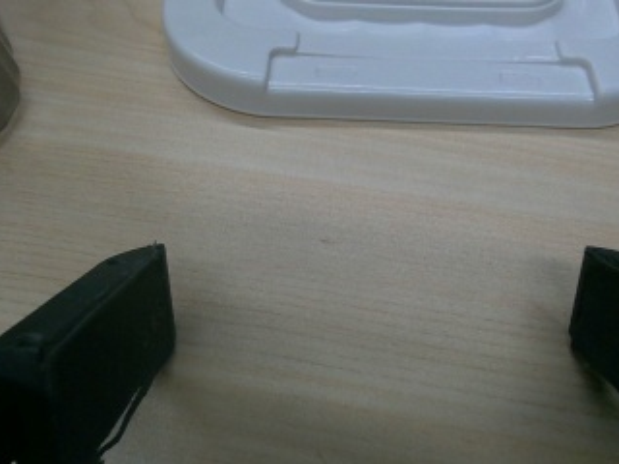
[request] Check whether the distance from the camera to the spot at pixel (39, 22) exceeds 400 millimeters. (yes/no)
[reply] No
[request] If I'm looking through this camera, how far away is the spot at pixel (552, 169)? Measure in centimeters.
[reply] 11.5
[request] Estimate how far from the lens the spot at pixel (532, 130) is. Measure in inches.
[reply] 4.8
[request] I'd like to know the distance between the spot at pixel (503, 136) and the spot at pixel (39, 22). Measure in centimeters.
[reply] 16.4
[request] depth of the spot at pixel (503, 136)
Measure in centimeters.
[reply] 12.2
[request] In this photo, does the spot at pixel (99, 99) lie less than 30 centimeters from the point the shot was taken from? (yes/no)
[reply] Yes
